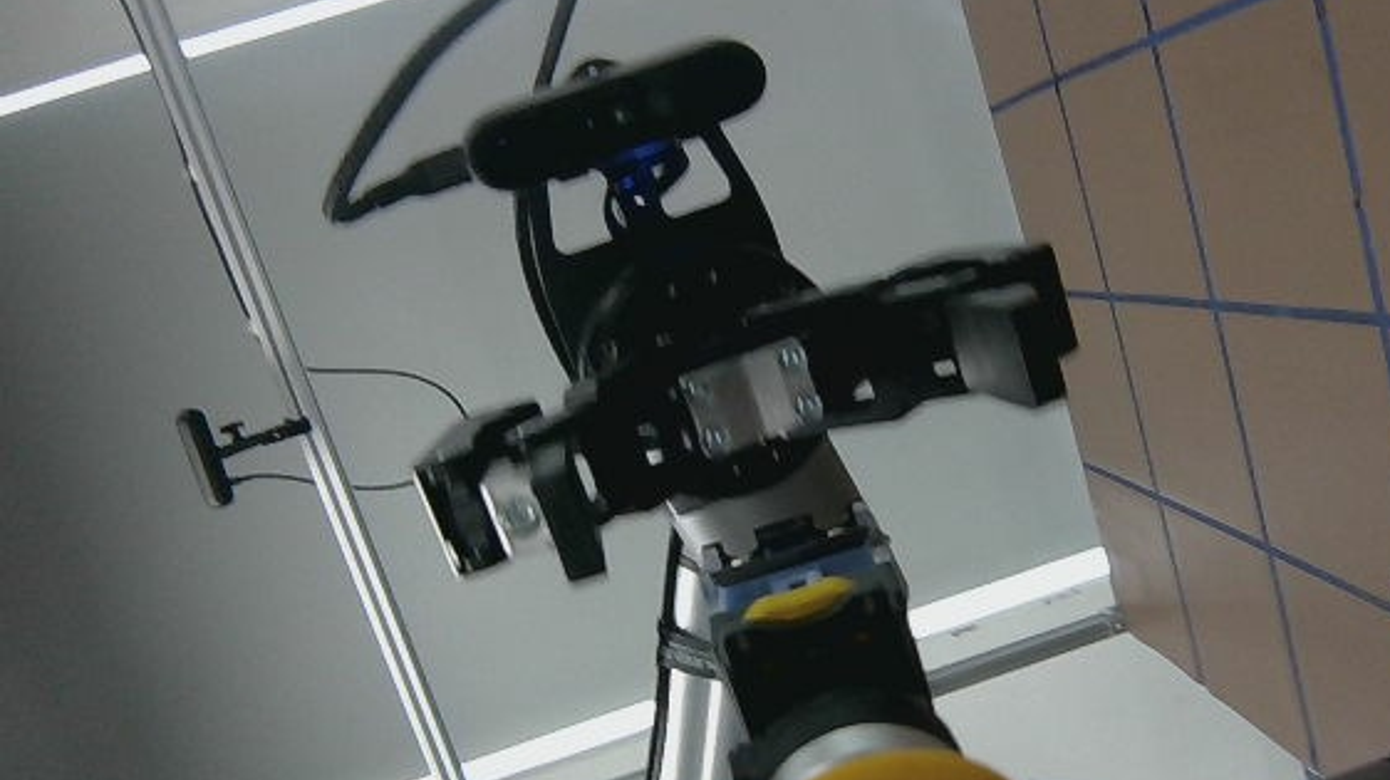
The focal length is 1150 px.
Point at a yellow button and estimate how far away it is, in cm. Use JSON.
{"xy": [801, 605], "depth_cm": 19.4}
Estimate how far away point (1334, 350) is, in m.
0.86
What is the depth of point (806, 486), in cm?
29.2
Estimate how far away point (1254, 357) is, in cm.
98.7
